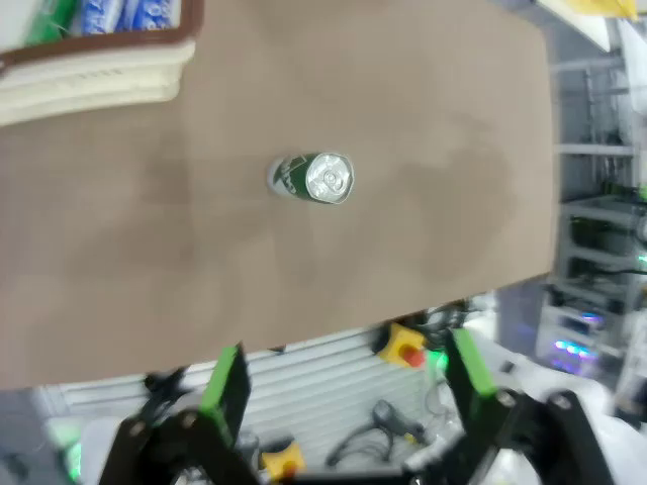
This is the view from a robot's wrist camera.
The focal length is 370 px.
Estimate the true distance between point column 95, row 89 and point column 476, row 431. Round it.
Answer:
About 37 centimetres.
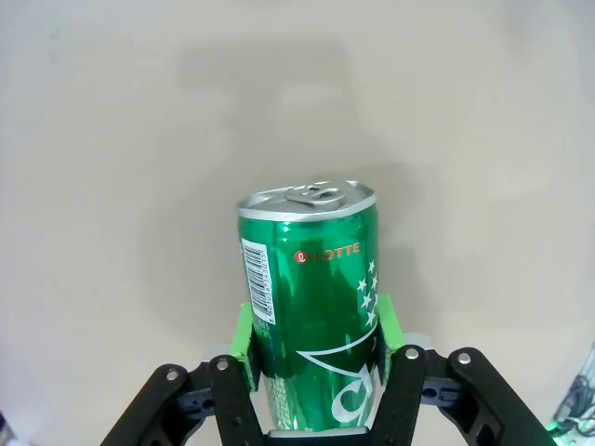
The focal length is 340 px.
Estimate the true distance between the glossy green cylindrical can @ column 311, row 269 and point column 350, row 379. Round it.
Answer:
About 5 centimetres.
